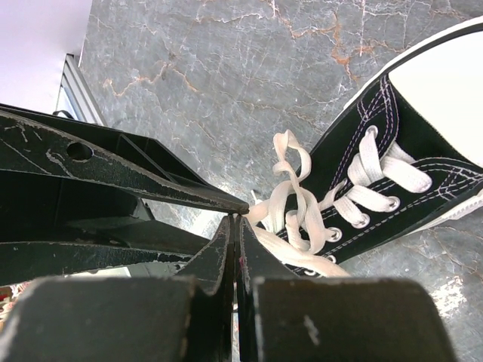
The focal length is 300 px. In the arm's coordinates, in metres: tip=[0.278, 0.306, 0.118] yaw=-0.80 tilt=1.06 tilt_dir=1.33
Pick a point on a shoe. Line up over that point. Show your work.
Shoe: pixel (396, 164)
Where the gripper would land: (277, 215)
Error right in the image ≈ 0.061 m
Error up in the image ≈ 0.030 m
Image right, in the arm's axes = (cos(yaw), sin(yaw)) = (cos(-0.80), sin(-0.80)) = (0.697, -0.717)
Image up, in the arm's axes = (-sin(yaw), cos(yaw)) = (0.717, 0.697)
Move = error right × image right + error up × image up = 0.061 × (0.697, -0.717) + 0.030 × (0.717, 0.697) = (0.064, -0.023) m
New position = tip + move = (0.278, 0.306) + (0.064, -0.023) = (0.342, 0.283) m
Length of the move = √(0.064² + (-0.023)²) = 0.068 m
Lined up already (within 0.02 m)? 0.068 ≥ 0.02, so no
